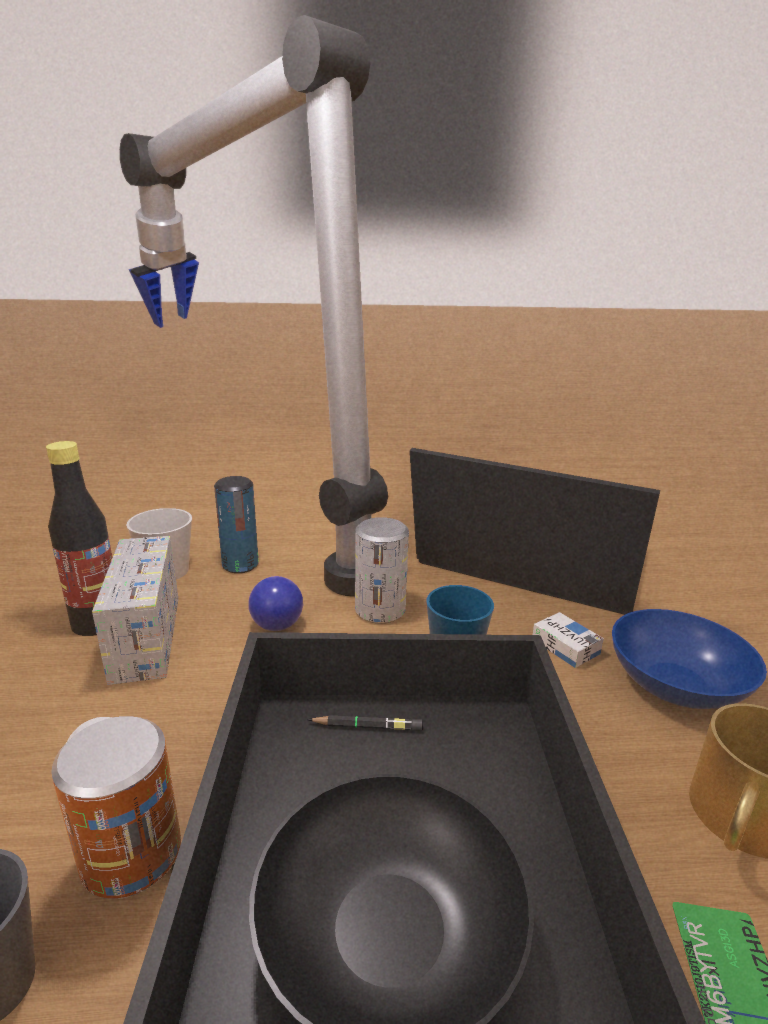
From where the picture was taken, the box at (137, 610) is about 24.4in away.
The distance of the bowl at (391, 906) from the laptop at (532, 528) is about 18.7in.
The direct distance between the surface at (577, 776) and the can at (381, 569) works out to 12.8in.
The estimated depth of the bowl at (391, 906) from the camera is 17.0in.
